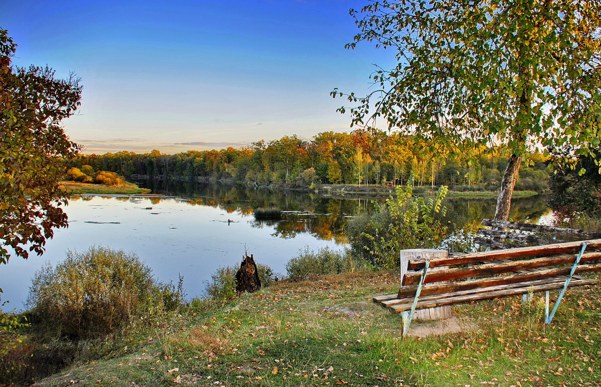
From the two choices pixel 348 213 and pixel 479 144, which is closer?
pixel 479 144

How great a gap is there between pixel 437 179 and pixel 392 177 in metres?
9.43

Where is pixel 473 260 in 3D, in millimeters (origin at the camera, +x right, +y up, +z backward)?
(1985, -767, -3926)

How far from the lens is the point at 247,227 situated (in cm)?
2833

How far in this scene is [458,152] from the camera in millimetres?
6379

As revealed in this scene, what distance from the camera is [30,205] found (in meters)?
3.87

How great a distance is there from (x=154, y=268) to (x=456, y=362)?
1505 cm

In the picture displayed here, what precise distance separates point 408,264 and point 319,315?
2709 millimetres

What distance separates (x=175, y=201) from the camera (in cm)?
4650

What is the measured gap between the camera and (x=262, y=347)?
438cm

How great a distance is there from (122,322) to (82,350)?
3.54 ft

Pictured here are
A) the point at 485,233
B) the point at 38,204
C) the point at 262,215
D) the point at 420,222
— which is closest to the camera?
the point at 38,204

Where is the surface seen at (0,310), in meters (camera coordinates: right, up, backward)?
(-4.74, -1.86, -5.41)

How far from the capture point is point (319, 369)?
3.70m

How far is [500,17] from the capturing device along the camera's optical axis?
18.7 feet

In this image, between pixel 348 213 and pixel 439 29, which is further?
pixel 348 213

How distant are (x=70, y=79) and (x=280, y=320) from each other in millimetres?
4577

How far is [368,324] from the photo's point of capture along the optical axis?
521 cm

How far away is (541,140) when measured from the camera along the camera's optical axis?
16.8ft

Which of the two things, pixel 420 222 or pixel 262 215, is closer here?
pixel 420 222

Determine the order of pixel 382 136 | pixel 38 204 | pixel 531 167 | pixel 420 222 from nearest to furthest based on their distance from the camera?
pixel 38 204, pixel 382 136, pixel 420 222, pixel 531 167

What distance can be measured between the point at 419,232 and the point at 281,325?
8009 mm

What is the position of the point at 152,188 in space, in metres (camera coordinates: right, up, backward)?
(-31.16, 1.00, -72.06)
